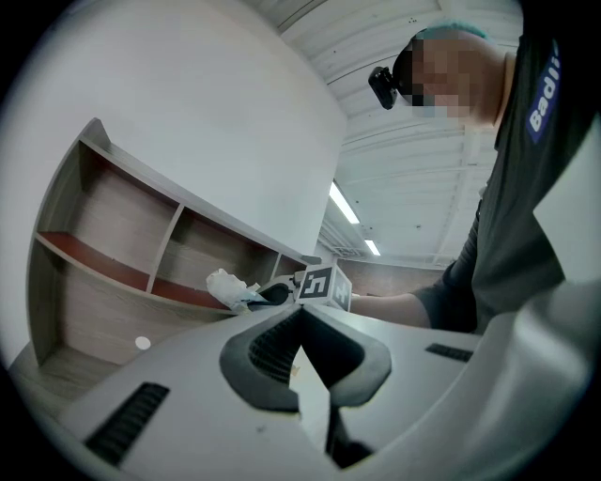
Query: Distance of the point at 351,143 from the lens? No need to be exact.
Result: 133 cm
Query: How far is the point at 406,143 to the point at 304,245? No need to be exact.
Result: 147 cm
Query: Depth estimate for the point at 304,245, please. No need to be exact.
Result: 73 cm
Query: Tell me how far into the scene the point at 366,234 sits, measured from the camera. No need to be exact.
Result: 333 cm
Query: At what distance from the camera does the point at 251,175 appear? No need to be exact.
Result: 48 cm
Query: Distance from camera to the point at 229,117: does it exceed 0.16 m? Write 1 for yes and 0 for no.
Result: 1
